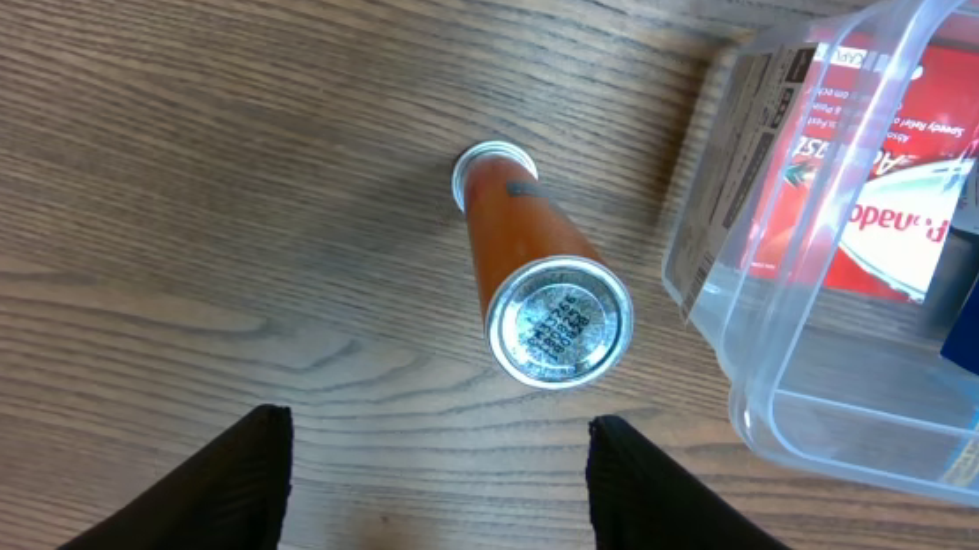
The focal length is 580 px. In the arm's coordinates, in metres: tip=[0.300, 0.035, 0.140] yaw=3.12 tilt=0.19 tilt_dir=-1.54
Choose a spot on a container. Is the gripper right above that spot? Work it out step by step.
Container: at (856, 409)
Going straight down, the gripper lands at: (441, 222)
Error right in the image ≈ 0.136 m
Error up in the image ≈ -0.043 m
Image right, in the arm's axes = (cos(yaw), sin(yaw)) = (cos(3.12), sin(3.12)) = (-1.000, 0.022)
Image up, in the arm's axes = (-sin(yaw), cos(yaw)) = (-0.022, -1.000)
Move = error right × image right + error up × image up = 0.136 × (-1.000, 0.022) + (-0.043) × (-0.022, -1.000) = (-0.135, 0.046) m
Target = tip + move = (0.300, 0.035) + (-0.135, 0.046) = (0.165, 0.081) m
Distance to move = √((-0.135)² + 0.046²) = 0.143 m
Lined up (within 0.02 m)? 0.143 ≥ 0.02, so no
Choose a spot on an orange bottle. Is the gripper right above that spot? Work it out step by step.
Orange bottle: at (554, 302)
Going straight down, the gripper lands at: (441, 222)
Error right in the image ≈ 0.024 m
Error up in the image ≈ 0.016 m, ignoring height (the point only appears below the landing spot because of the viewpoint)
Image right, in the arm's axes = (cos(yaw), sin(yaw)) = (cos(3.12), sin(3.12)) = (-1.000, 0.022)
Image up, in the arm's axes = (-sin(yaw), cos(yaw)) = (-0.022, -1.000)
Move = error right × image right + error up × image up = 0.024 × (-1.000, 0.022) + 0.016 × (-0.022, -1.000) = (-0.024, -0.015) m
Target = tip + move = (0.300, 0.035) + (-0.024, -0.015) = (0.276, 0.020) m
Distance to move = √((-0.024)² + (-0.015)²) = 0.028 m
Lined up (within 0.02 m)? 0.028 ≥ 0.02, so no
